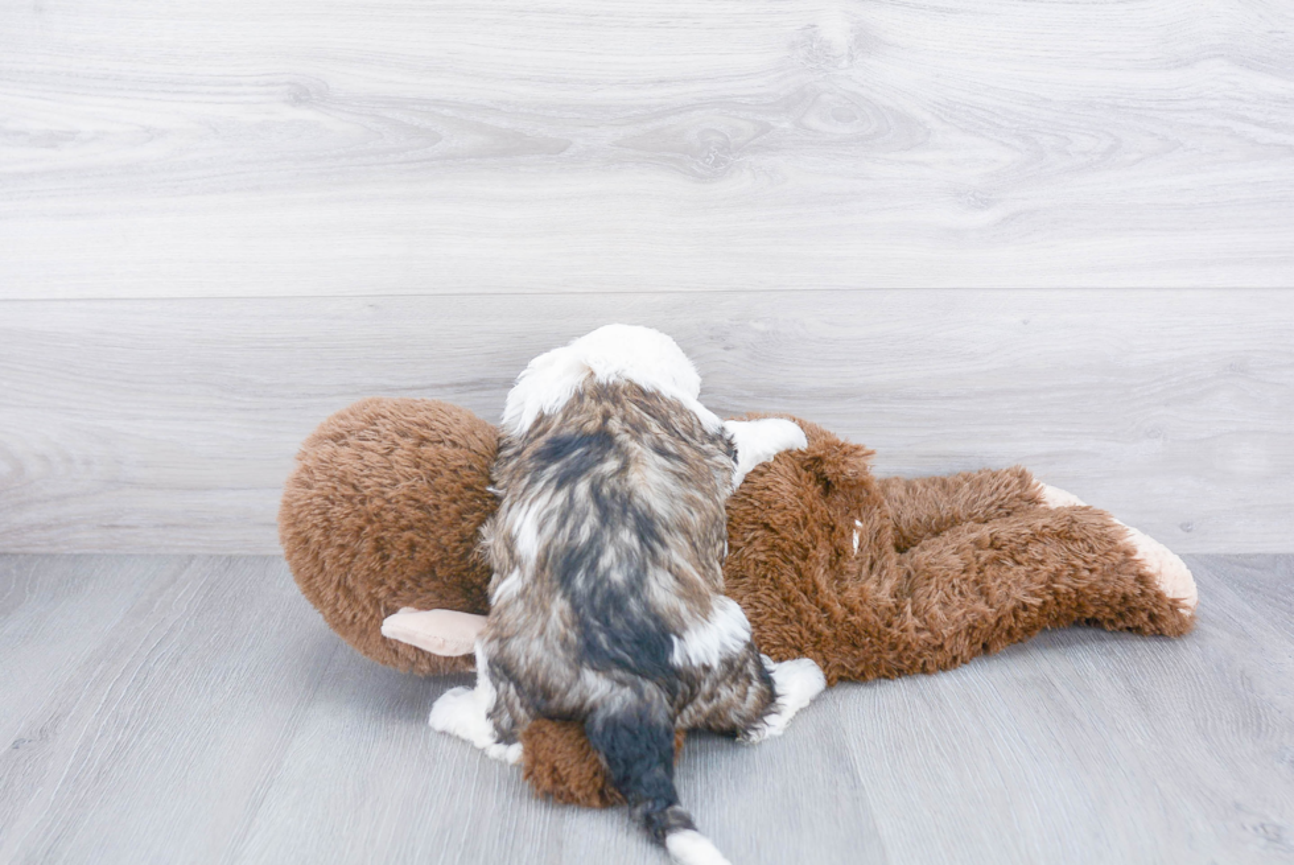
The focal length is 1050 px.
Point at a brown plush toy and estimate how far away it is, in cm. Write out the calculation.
Location: (781, 557)
Edges: (279, 531), (1190, 584)
Size in the image = √((1190 − 279)² + (584 − 531)²) = 913 px
True size ≈ 49.0 cm
Depth = focal length × true size / size in the image = 1050 × 49.0 / 913 = 56.4 cm
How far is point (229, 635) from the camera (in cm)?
62.8
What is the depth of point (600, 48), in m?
0.600
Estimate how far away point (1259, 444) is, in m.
0.676
